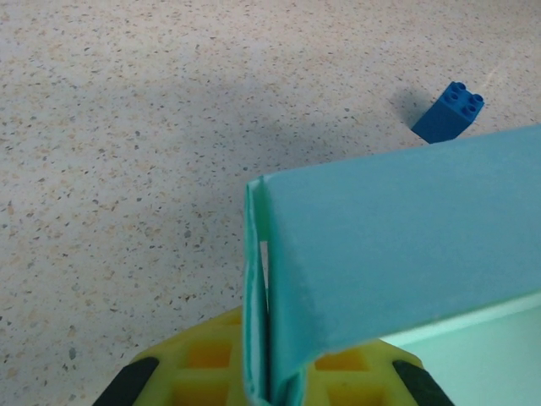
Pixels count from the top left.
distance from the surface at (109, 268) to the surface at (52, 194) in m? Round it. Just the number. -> 0.06
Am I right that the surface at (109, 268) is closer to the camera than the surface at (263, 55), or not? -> yes
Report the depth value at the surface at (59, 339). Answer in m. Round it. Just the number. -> 0.17
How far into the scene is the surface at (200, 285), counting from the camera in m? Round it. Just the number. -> 0.19
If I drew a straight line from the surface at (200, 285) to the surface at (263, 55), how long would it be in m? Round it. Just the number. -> 0.21
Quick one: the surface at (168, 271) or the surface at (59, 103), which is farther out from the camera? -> surface at (59, 103)
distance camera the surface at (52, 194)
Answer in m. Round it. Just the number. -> 0.20
